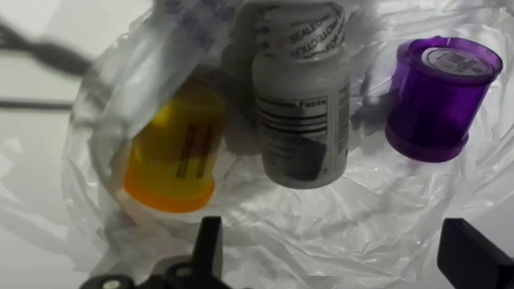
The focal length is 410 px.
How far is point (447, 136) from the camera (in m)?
0.208
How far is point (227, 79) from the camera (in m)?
0.205
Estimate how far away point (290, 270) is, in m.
0.295
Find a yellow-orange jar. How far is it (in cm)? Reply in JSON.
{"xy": [176, 156], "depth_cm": 19.6}
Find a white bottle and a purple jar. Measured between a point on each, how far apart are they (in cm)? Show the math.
White bottle: at (301, 118), depth ≈ 18.3 cm
Purple jar: at (437, 104), depth ≈ 19.9 cm
Gap in the image plane ≈ 6.9 cm
Depth gap = 19.9 - 18.3 = 1.6 cm
Straight-line distance = √(gap in the image plane² + depth gap²) = √(6.9² + 1.6²) = 7.1 cm
